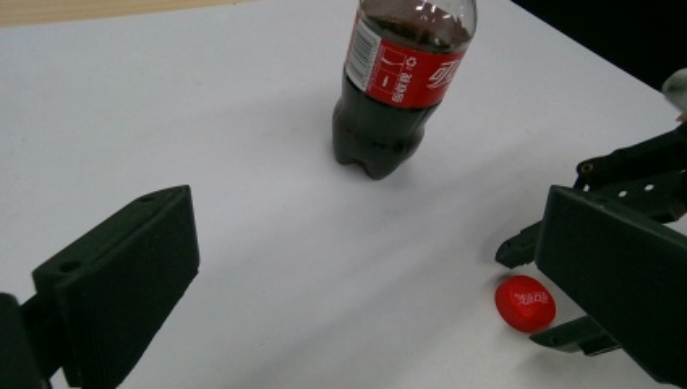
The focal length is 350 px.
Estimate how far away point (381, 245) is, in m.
0.208
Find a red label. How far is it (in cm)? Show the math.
Location: (402, 75)
Edges: (348, 54), (447, 84)
Size in pixels = √((447 - 348)² + (84 - 54)²) = 103 px
Real size ≈ 5.5 cm
Distance = focal length × real size / size in pixels = 350 × 5.5 / 103 = 18.7 cm
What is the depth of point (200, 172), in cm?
21.3
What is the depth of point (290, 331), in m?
0.168
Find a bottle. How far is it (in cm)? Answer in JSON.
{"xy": [410, 38], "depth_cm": 16.3}
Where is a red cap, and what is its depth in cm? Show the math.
Location: (525, 305)
Edges: (505, 320), (543, 288)
Size in pixels = √((543 - 505)² + (320 - 288)²) = 50 px
Real size ≈ 2.8 cm
Distance = focal length × real size / size in pixels = 350 × 2.8 / 50 = 19.6 cm
